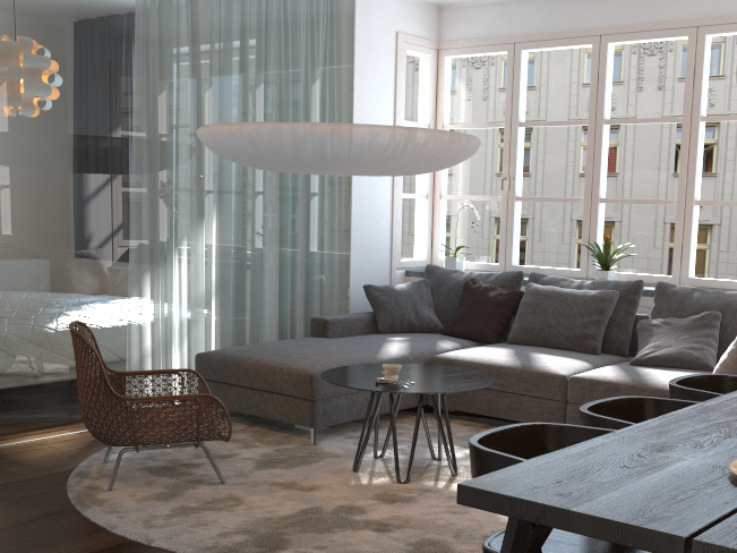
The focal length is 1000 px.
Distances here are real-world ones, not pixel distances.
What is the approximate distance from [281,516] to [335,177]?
337 centimetres

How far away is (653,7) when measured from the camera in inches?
261

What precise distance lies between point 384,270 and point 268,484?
314 centimetres

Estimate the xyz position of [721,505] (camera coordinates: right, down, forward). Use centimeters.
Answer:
(75, 48, 205)

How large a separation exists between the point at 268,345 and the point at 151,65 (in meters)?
1.72

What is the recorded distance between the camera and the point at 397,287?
273 inches

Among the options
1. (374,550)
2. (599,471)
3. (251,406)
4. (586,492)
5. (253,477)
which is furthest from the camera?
(251,406)

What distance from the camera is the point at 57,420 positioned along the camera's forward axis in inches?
215

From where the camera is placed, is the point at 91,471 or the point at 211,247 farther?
the point at 211,247

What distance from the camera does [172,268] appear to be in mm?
6003

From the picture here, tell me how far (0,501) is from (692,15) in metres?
4.98

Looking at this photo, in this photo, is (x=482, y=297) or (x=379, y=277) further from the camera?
(x=379, y=277)

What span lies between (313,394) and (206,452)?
904mm

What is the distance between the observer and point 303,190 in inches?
267

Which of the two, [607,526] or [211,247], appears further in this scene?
[211,247]

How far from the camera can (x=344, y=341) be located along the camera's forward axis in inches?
247

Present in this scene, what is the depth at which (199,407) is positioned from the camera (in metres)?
4.40

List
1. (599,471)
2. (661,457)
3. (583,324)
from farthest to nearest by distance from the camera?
(583,324) → (661,457) → (599,471)

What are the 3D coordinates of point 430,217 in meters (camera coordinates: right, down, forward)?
(0.49, -0.46, 7.85)

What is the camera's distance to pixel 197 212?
241 inches

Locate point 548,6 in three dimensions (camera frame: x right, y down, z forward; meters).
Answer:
(1.26, -1.88, 7.14)

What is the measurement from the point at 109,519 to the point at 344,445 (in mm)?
1594

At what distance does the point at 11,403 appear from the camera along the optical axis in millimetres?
5266
